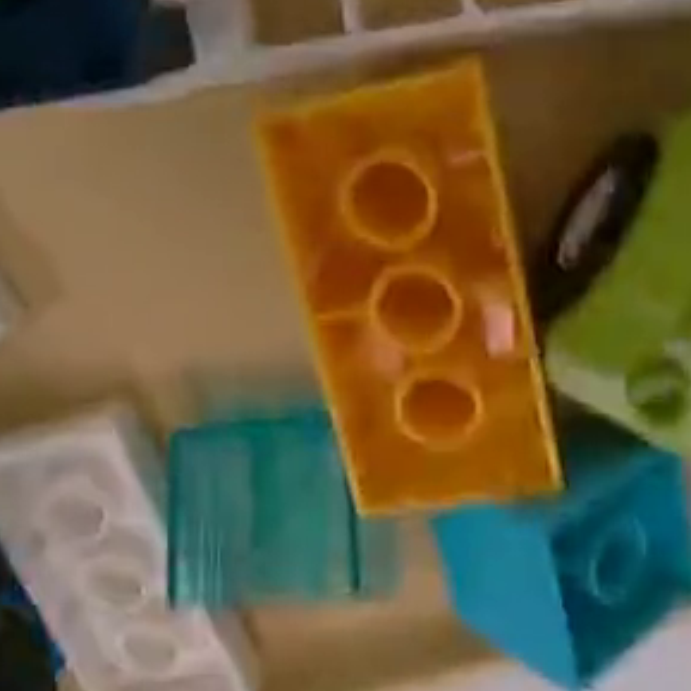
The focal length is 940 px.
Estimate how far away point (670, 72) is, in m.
0.14
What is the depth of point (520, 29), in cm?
13.7
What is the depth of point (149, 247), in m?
0.16
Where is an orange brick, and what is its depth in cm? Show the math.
Pixel: (417, 300)
Endpoints: (366, 87), (455, 505)
Span in pixels = √((455 − 366)² + (505 − 87)²) = 427 px
Actual span ≈ 6.5 cm
Depth = focal length × actual span ÷ span in pixels = 940 × 6.5 ÷ 427 = 14.3 cm
